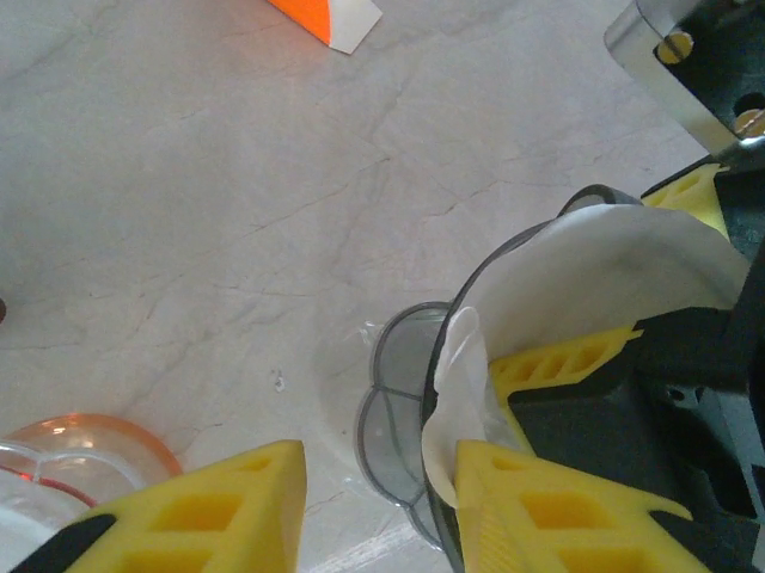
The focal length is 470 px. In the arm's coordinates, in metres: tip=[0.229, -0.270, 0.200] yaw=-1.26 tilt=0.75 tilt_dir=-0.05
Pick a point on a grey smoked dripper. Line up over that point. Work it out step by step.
Grey smoked dripper: pixel (472, 299)
Going straight down, the gripper lands at: (274, 425)
Offset right in the picture ~ 0.021 m
Offset up in the picture ~ 0.034 m
Picture right, in the arm's axes = (cos(yaw), sin(yaw)) = (cos(-1.26), sin(-1.26)) = (0.306, -0.952)
Picture up, in the arm's axes = (-sin(yaw), cos(yaw)) = (0.952, 0.306)
Move = offset right * picture right + offset up * picture up = 0.021 * (0.306, -0.952) + 0.034 * (0.952, 0.306) = (0.039, -0.010) m
Target = tip + move = (0.229, -0.270) + (0.039, -0.010) = (0.268, -0.280) m
Distance to move = sqrt(0.039**2 + (-0.010)**2) = 0.040 m
Lined up already (within 0.02 m)? 0.040 >= 0.02, so no
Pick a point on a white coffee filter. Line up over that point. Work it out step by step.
White coffee filter: pixel (598, 263)
Going straight down, the gripper lands at: (274, 425)
Offset right in the picture ~ 0.055 m
Offset up in the picture ~ 0.045 m
Picture right, in the arm's axes = (cos(yaw), sin(yaw)) = (cos(-1.26), sin(-1.26)) = (0.306, -0.952)
Picture up, in the arm's axes = (-sin(yaw), cos(yaw)) = (0.952, 0.306)
Move = offset right * picture right + offset up * picture up = 0.055 * (0.306, -0.952) + 0.045 * (0.952, 0.306) = (0.060, -0.039) m
Target = tip + move = (0.229, -0.270) + (0.060, -0.039) = (0.289, -0.309) m
Distance to move = sqrt(0.060**2 + (-0.039)**2) = 0.072 m
Lined up already (within 0.02 m)? 0.072 >= 0.02, so no
